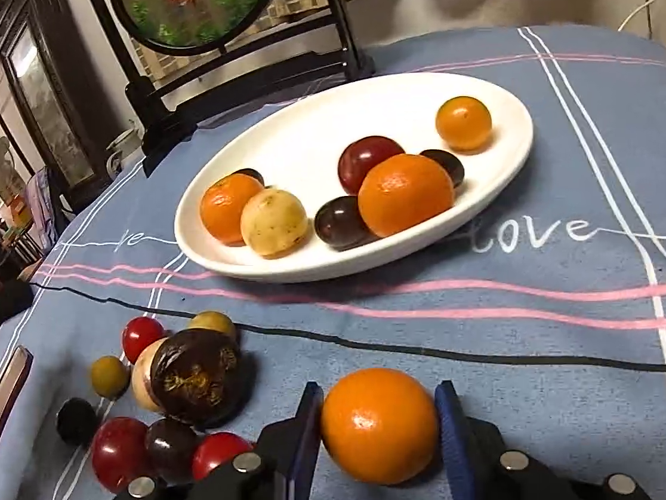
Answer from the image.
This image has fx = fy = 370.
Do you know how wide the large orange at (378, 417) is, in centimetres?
3.5 cm
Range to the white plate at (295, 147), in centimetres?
30.3 cm
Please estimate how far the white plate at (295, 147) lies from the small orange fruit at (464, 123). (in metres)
0.160 m
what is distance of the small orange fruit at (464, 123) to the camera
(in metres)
0.212 m
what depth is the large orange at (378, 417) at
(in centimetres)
9.9 cm
